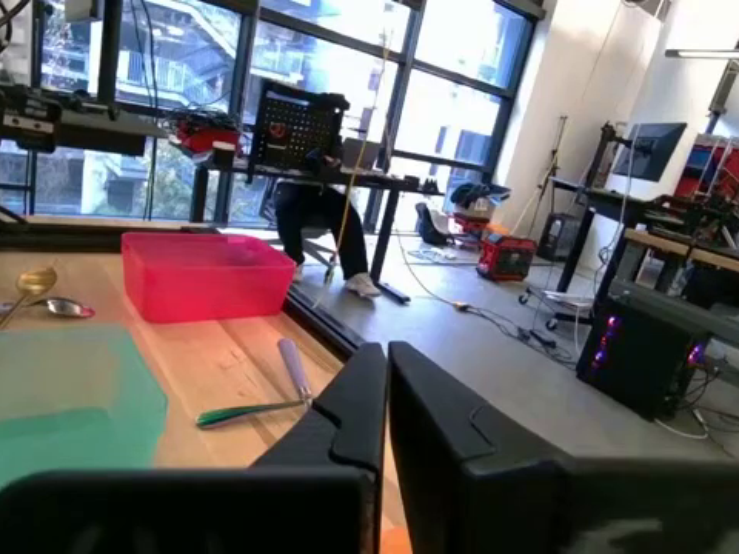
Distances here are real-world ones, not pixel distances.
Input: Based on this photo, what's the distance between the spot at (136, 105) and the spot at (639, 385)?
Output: Around 3.45 m
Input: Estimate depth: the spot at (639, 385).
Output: Around 2.61 m
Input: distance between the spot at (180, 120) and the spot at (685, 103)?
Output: Around 4.59 m
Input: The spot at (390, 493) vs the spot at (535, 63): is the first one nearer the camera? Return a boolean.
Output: True
